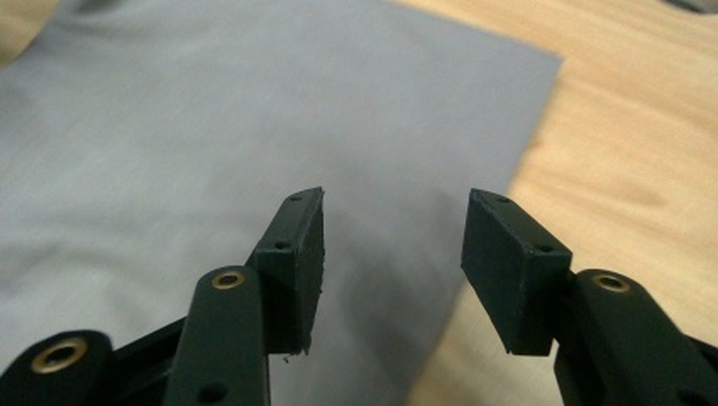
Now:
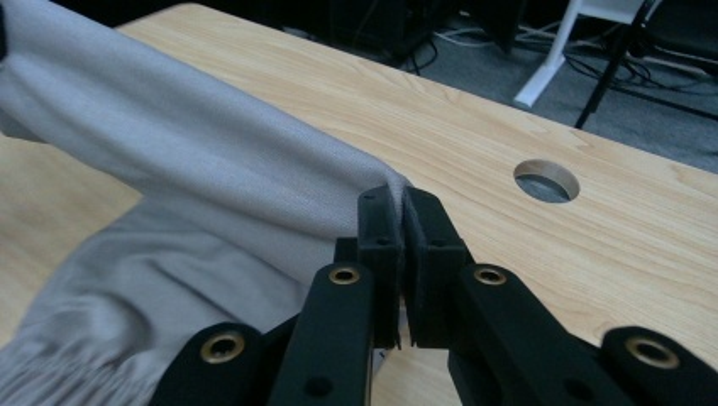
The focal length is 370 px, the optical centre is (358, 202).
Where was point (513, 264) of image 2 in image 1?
[654, 80]
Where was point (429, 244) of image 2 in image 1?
on the gripper
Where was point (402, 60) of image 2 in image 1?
out of view
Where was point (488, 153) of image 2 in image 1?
out of view
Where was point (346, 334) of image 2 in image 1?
on the gripper
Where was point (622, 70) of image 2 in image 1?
out of view
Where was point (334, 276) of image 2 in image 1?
on the gripper
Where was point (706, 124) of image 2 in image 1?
out of view
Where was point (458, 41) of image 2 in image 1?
out of view
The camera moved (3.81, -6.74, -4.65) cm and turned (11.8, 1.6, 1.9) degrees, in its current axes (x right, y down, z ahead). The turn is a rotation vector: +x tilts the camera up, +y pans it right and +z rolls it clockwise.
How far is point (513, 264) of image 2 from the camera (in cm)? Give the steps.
Same point in image 1: (654, 80)
Lens distortion: small
With the camera's turn undone = (654, 80) rotated by (-11.8, -1.6, -1.9) degrees = (622, 153)
Disparity in y = 153 - 264 = -111 px
Pixels from centre = 153 - 202 = -49 px
Depth = (focal length · move down - pixels from centre · move ahead) / disparity = (370 · (-6.74) - (-49) · (-4.65)) / (-111) = (-2493.8 - 227.85) / (-111) = -2721.65 / (-111) = 24.5 cm
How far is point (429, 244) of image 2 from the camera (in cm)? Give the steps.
Same point in image 1: it moves with the camera, so can't triangulate
Depth ≈ 7.6 cm
